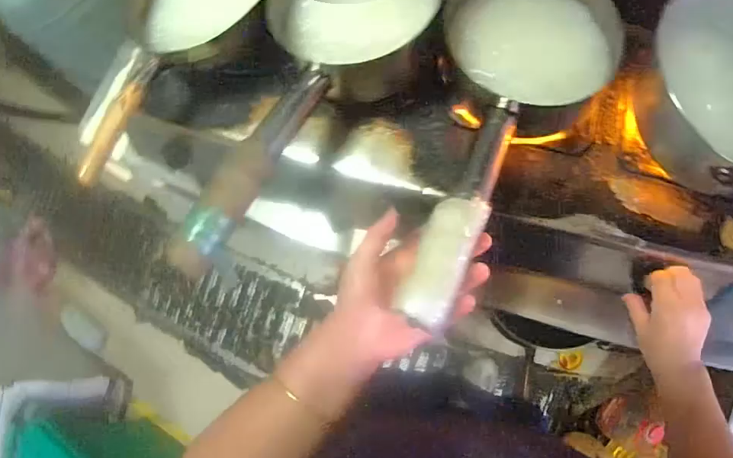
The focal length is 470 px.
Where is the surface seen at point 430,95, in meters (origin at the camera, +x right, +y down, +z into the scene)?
(0.072, -0.153, 0.523)

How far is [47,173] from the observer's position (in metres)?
1.619

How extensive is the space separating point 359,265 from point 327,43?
0.235m

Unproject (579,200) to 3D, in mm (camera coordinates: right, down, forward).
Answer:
(240, -28, 494)

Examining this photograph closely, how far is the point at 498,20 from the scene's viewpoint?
17.93 inches

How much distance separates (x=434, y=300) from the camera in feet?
1.183

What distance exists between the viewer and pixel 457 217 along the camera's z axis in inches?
15.10

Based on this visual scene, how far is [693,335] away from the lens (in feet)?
1.334

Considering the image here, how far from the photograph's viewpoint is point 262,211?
0.760 m

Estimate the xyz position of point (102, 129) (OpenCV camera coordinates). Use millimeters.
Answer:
(-301, -100, 463)

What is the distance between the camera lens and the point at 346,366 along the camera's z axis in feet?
1.279

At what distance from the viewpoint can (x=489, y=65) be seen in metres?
0.469

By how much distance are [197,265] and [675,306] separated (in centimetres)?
47.3

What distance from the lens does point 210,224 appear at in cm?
39.3
